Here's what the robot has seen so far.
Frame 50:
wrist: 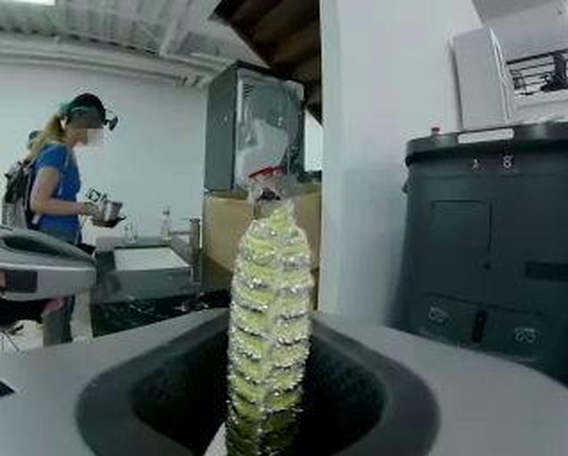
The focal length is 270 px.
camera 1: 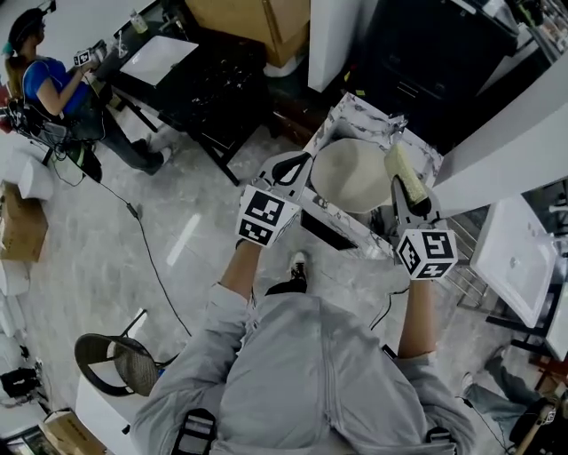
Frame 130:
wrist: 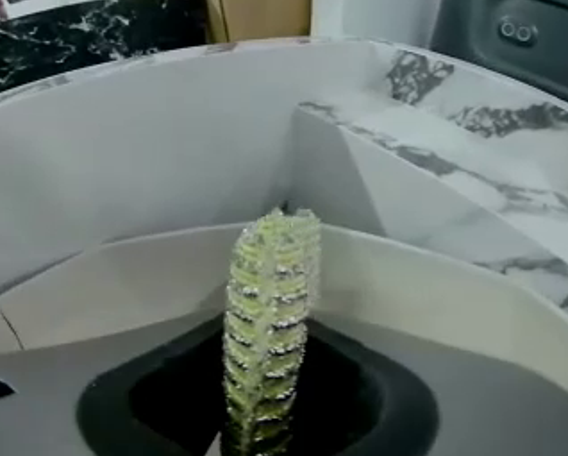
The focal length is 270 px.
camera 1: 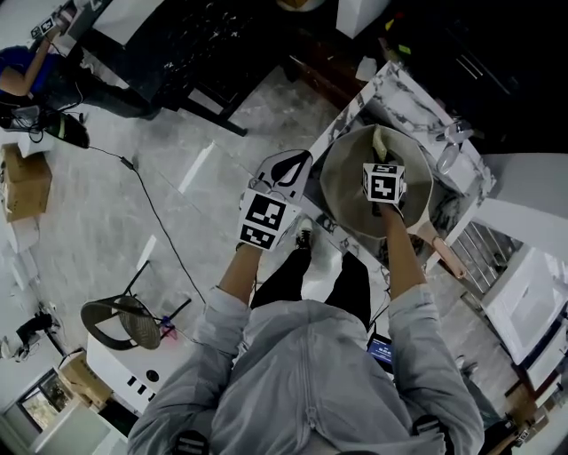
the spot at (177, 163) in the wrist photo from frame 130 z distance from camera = 143 mm
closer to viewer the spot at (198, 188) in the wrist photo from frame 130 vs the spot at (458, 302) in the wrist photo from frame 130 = the spot at (458, 302) in the wrist photo from frame 130
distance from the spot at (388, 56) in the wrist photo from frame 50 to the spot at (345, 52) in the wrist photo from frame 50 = 312 mm
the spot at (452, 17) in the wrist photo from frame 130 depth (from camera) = 373 mm
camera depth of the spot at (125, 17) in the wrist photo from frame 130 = 360 mm
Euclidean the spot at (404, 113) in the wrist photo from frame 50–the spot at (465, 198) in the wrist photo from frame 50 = 621 mm
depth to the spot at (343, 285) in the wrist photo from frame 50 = 941 mm
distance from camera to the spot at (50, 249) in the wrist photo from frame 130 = 117 mm
